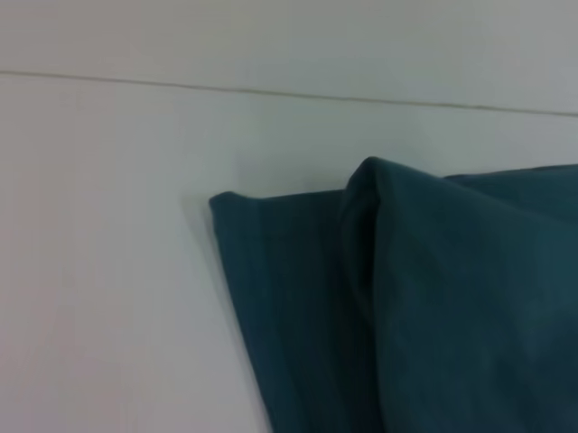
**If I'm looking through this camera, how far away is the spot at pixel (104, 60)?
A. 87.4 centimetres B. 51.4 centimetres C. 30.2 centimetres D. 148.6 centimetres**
C. 30.2 centimetres

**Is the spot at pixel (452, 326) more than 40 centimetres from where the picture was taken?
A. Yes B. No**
B. No

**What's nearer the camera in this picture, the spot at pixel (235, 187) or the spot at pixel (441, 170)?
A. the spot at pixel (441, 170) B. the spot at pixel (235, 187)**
B. the spot at pixel (235, 187)

